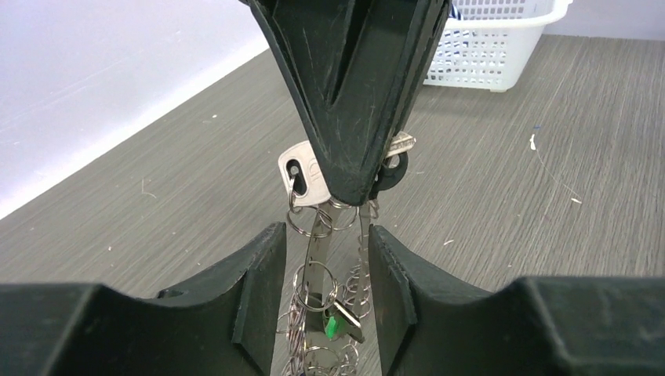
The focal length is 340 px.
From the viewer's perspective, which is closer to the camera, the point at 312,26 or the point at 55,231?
the point at 312,26

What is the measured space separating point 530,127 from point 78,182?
23.83 inches

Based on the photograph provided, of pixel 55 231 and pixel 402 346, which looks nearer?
pixel 402 346

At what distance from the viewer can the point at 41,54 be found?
0.466 metres

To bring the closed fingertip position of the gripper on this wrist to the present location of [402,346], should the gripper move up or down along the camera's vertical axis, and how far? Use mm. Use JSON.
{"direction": "down", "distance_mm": 18}

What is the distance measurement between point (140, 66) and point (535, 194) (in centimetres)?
61.0

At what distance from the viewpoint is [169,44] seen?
1.943 ft

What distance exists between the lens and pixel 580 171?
1.075 ft

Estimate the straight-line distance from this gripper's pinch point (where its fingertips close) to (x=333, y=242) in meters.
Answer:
0.177

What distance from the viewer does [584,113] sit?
0.386m

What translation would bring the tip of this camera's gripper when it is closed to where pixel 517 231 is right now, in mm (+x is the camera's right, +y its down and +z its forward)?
(165, 18, 145)

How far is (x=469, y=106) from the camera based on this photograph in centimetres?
43.8

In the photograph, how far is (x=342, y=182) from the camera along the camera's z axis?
119 millimetres

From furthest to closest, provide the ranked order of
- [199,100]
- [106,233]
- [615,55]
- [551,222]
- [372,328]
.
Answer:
[199,100] → [615,55] → [106,233] → [551,222] → [372,328]

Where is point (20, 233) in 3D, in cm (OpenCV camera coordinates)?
(-39.6, 5.4, 42.6)

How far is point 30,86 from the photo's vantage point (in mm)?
468

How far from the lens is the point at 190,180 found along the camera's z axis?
0.438m

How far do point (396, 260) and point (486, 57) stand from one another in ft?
1.298

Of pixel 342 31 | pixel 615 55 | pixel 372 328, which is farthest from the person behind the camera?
pixel 615 55

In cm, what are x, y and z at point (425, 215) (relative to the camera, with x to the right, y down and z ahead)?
(9.0, 2.5, 32.6)

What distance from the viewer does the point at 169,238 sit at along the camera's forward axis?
1.213 feet

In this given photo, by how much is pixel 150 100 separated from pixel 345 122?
1.953ft

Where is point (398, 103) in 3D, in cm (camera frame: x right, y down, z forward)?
(2.1, -2.8, 10.9)

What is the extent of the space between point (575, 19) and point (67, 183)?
2.642 ft

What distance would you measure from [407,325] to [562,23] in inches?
25.36

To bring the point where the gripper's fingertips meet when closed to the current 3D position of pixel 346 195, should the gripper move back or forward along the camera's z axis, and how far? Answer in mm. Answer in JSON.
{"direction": "back", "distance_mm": 30}

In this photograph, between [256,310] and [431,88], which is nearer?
[256,310]
